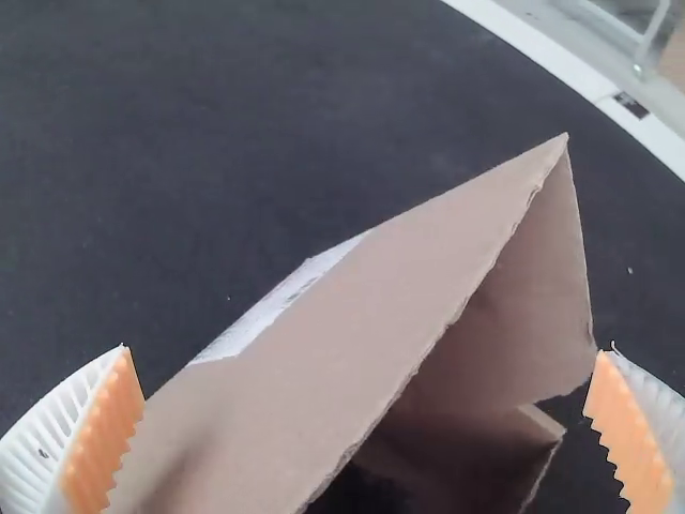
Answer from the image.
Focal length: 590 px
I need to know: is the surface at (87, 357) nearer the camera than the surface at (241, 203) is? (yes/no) yes
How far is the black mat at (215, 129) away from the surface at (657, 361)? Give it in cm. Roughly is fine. roughly 37 cm
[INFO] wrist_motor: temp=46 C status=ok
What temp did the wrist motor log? 46 C
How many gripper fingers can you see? Two
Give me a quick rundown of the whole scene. A folded, open-ended piece of brown cardboard with a white label sits on a dark surface. Two ribbed white gripper fingers with orange pads come in from the lower left and lower right. A white curved edge and part of a metallic-looking frame show in the top right corner.
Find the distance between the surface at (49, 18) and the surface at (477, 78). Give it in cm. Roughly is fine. roughly 47 cm
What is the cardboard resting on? The cardboard is on a dark, nearly black surface.
